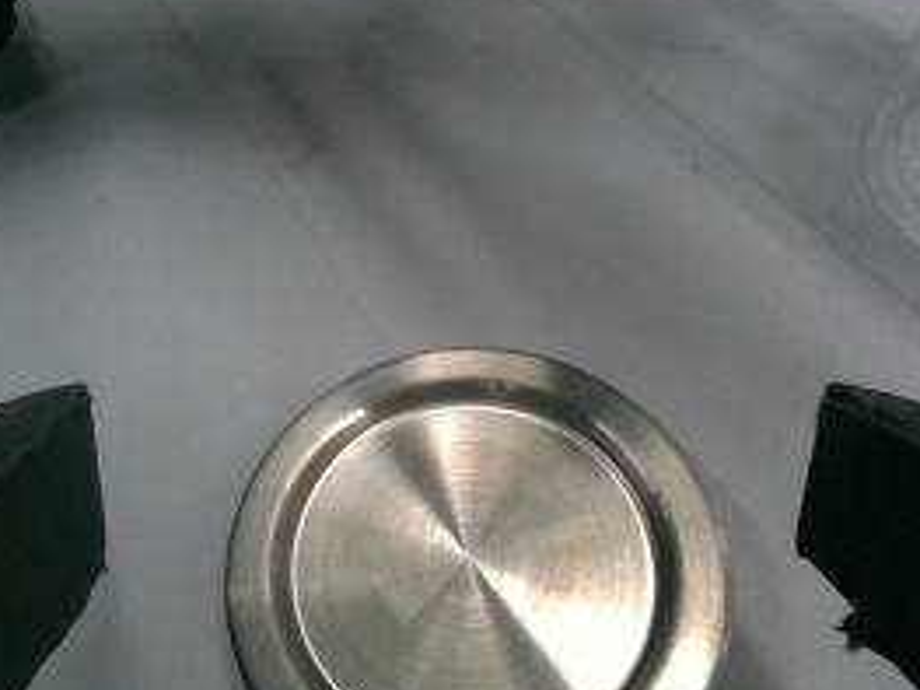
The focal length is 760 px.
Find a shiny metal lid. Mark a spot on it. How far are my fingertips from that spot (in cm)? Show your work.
Where the fingertips would meet: pixel (439, 429), depth ≈ 11.2 cm
Shiny metal lid: pixel (477, 576), depth ≈ 10.9 cm
Forward = object depth − fingertip depth = 10.9 − 11.2 = -0.3 cm
Right of the fingertips ≈ 0.5 cm
Down from the fingertips ≈ 2.1 cm
Distance = √(forward² + right² + down²) = √((-0.3)² + 0.5² + 2.1²) = 2.2 cm
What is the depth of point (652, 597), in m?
0.103
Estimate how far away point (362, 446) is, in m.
0.121
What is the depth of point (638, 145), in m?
0.178
